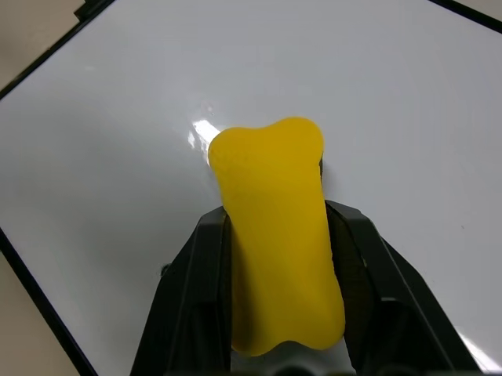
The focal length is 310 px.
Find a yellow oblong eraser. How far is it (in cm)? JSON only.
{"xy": [286, 295], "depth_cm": 7.9}
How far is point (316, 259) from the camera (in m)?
0.08
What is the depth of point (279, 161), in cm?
8.9
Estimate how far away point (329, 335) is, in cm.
7.8
